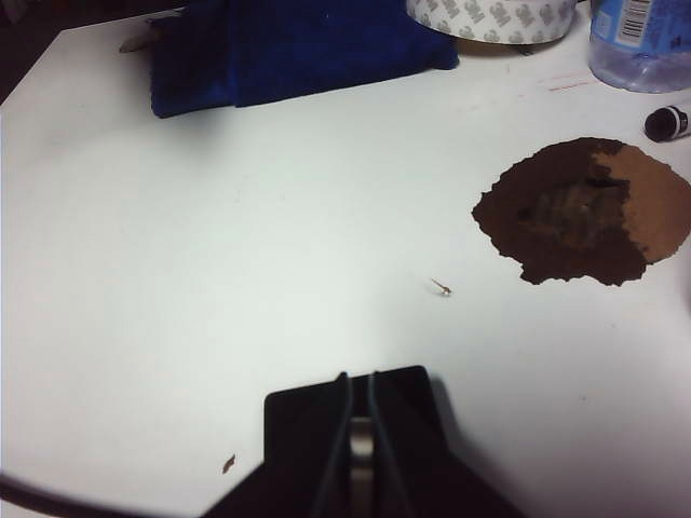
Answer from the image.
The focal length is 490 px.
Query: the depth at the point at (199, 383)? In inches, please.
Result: 6.8 inches.
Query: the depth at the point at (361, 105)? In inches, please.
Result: 11.7 inches.
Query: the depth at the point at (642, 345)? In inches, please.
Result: 6.6 inches.
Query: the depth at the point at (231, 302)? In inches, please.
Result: 7.8 inches.
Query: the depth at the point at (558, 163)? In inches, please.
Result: 9.4 inches.
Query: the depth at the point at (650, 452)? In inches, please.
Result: 5.6 inches.
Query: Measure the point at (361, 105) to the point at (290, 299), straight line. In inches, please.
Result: 6.0 inches.
